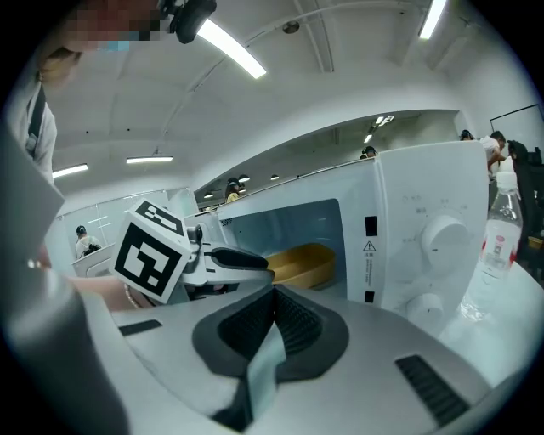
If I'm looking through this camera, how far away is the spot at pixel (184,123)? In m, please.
2.450
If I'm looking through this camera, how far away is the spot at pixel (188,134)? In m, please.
2.880
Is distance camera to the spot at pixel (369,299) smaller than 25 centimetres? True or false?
true
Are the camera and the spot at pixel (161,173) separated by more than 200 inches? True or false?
false
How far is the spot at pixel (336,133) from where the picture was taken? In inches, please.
172.5
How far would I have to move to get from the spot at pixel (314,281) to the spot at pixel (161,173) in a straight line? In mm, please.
4985
